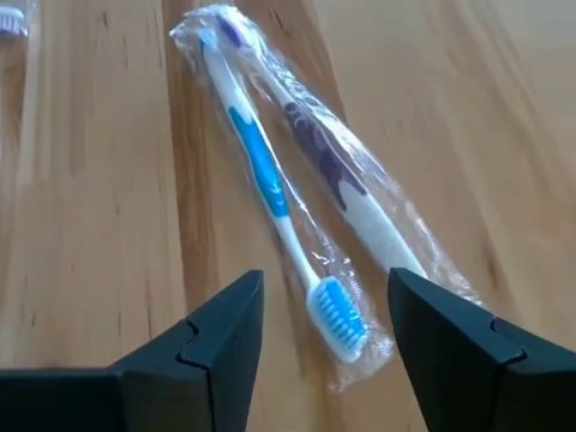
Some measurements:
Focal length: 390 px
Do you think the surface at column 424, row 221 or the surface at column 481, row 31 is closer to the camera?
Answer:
The surface at column 424, row 221 is closer.
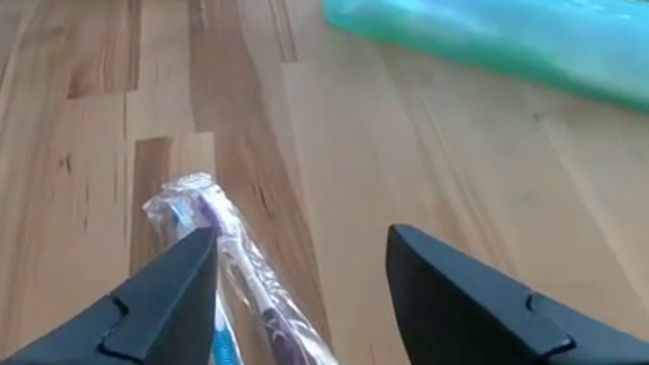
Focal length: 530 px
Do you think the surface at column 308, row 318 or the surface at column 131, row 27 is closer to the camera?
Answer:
The surface at column 308, row 318 is closer.
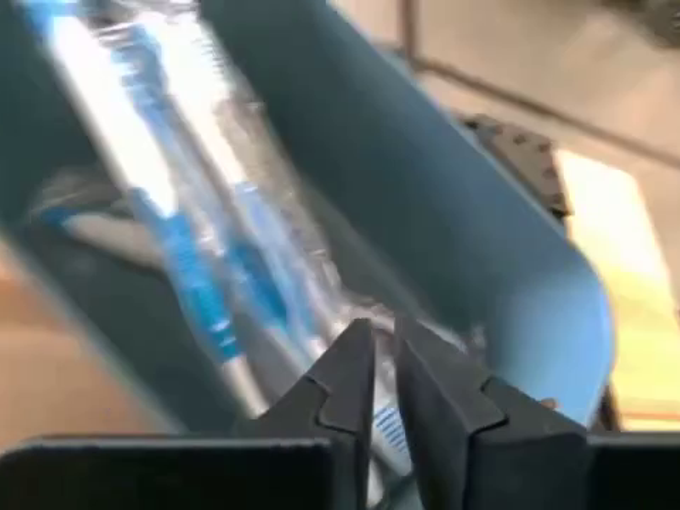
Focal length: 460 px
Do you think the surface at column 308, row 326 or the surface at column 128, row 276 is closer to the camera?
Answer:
The surface at column 308, row 326 is closer.
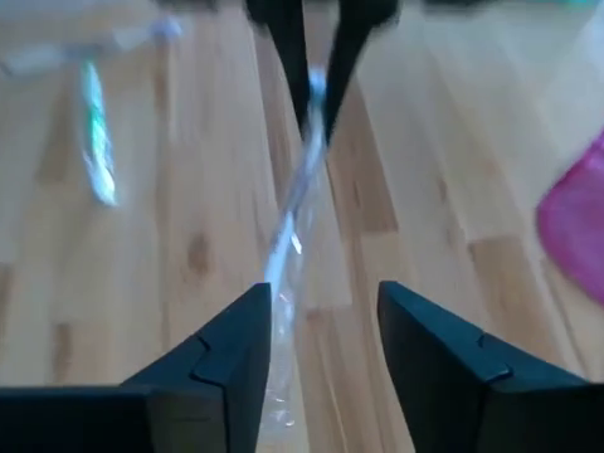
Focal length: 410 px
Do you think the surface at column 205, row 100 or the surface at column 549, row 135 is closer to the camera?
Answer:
The surface at column 549, row 135 is closer.
